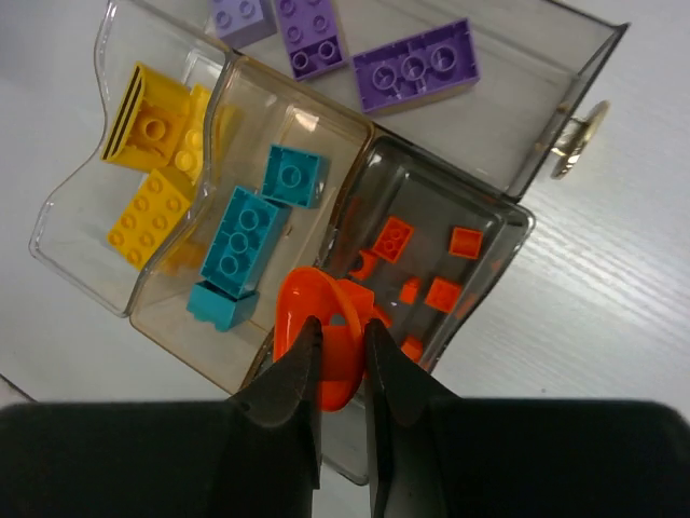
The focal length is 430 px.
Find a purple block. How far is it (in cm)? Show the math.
Position in the image: (432, 62)
Endpoints: (358, 87), (473, 49)
Size in pixels = sqrt((473 - 358)^2 + (87 - 49)^2) = 121 px
Actual size: about 6.2 cm
Depth = focal length * actual size / size in pixels = 430 * 6.2 / 121 = 22.0 cm
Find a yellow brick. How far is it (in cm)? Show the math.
Position in the image: (162, 202)
Endpoints: (123, 254), (181, 174)
Size in pixels = sqrt((181 - 123)^2 + (254 - 174)^2) = 99 px
Actual size: about 6.5 cm
Depth = focal length * actual size / size in pixels = 430 * 6.5 / 99 = 28.2 cm
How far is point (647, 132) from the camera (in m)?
0.219
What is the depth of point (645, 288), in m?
0.228
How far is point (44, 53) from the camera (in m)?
0.309
